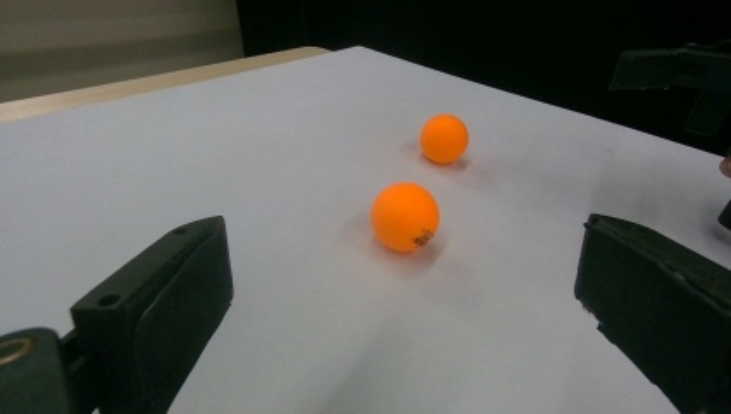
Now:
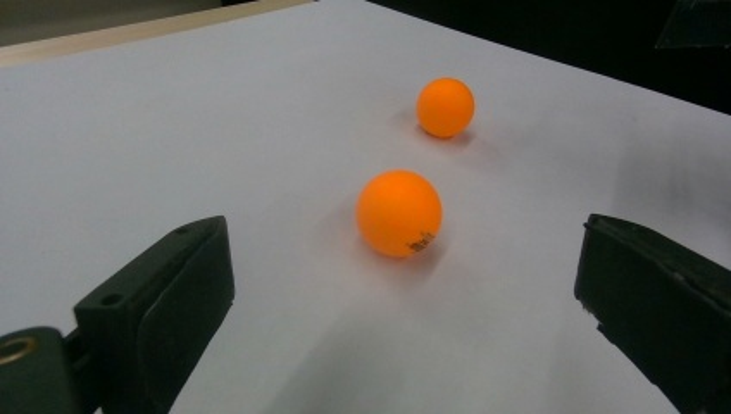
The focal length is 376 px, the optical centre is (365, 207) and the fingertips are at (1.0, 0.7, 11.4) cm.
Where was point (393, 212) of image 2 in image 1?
[400, 212]
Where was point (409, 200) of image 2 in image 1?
[412, 204]
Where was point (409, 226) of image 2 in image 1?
[412, 224]
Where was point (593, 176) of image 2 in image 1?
[575, 195]
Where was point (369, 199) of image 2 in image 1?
[380, 204]
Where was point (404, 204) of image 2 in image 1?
[408, 206]
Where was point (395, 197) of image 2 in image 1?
[401, 201]
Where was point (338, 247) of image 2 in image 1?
[355, 245]
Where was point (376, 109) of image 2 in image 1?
[386, 140]
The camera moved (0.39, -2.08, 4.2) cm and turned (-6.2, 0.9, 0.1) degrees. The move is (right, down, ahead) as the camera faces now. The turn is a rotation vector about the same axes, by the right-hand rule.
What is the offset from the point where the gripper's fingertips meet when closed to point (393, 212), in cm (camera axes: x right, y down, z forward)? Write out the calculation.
Match in image 1: (400, 212)
Lens distortion: small
Without the rotation = (400, 212) rotated by (6.2, -0.9, -0.1) degrees = (394, 171)
Parallax in y = 171 - 212 = -41 px
Pixels from centre = 171 - 207 = -36 px
Depth = (focal length * move down - pixels from centre * move ahead) / parallax = (376 * (-2.08) - (-36) * 4.2) / (-41) = (-782.08 - (-151.2)) / (-41) = -630.88 / (-41) = 15.4 cm
Right of the camera = (x - centre x) * depth / focal length = (393 - 365) * 15.4 / 376 = 1.1 cm
Down from the camera = (y - centre y) * depth / focal length = (212 - 207) * 15.4 / 376 = 0.2 cm
From the fingertips = (right, down, depth) - fingertips = (1.1, 0.2, 15.4) - (1.0, 0.7, 11.4) = (0.1, -0.5, 4.0) cm
Would closing now pinch that exact spot? no
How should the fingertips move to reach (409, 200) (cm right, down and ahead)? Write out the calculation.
Match in image 1: (412, 204)
Lens distortion: small
Without the rotation = (412, 204) rotated by (6.2, -0.9, -0.1) degrees = (406, 163)
Parallax in y = 163 - 200 = -37 px
Pixels from centre = 163 - 207 = -44 px
Depth = (focal length * move down - pixels from centre * move ahead) / parallax = (376 * (-2.08) - (-44) * 4.2) / (-37) = (-782.08 - (-184.8)) / (-37) = -597.28 / (-37) = 16.1 cm
Right of the camera = (x - centre x) * depth / focal length = (409 - 365) * 16.1 / 376 = 1.9 cm
Down from the camera = (y - centre y) * depth / focal length = (200 - 207) * 16.1 / 376 = -0.3 cm
From the fingertips = (right, down, depth) - fingertips = (1.9, -0.3, 16.1) - (1.0, 0.7, 11.4) = (0.9, -1.0, 4.7) cm
Would closing now pinch that exact spot? no
